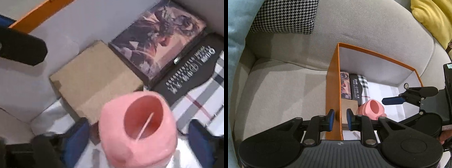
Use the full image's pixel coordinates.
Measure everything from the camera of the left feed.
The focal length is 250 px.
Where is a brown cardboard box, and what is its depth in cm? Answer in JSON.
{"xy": [94, 80], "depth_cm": 20.0}
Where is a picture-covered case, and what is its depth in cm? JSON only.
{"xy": [160, 37], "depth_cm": 23.4}
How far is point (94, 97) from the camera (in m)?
0.193
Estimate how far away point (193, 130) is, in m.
0.115
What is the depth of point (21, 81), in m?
0.178
